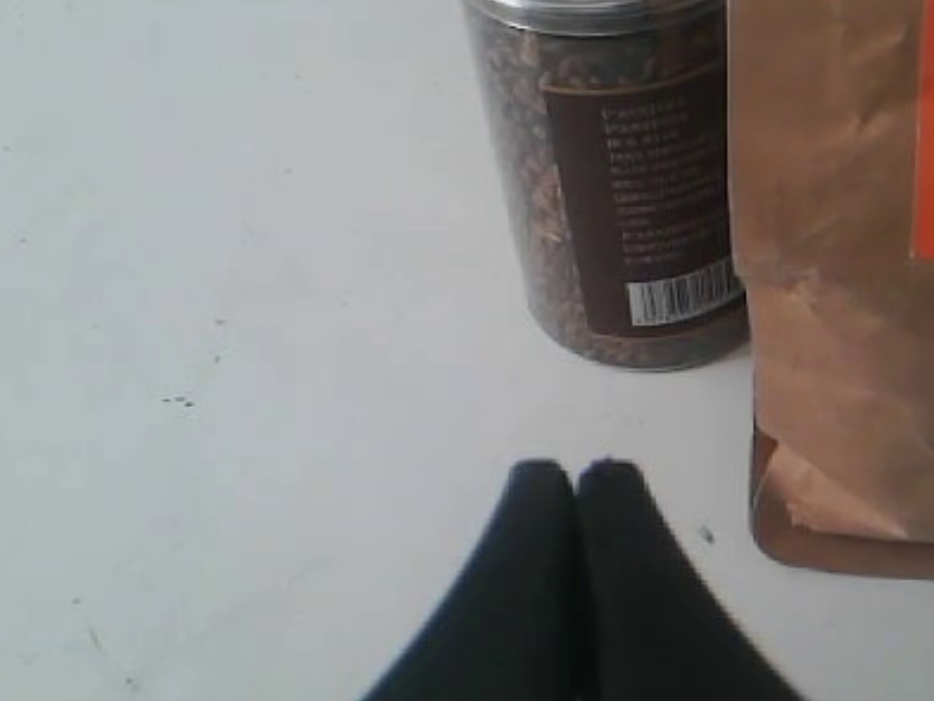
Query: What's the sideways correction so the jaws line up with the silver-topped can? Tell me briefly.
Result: Around 0.7 cm to the right.
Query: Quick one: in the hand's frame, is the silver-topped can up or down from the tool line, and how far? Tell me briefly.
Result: Looks like 1.9 cm up.
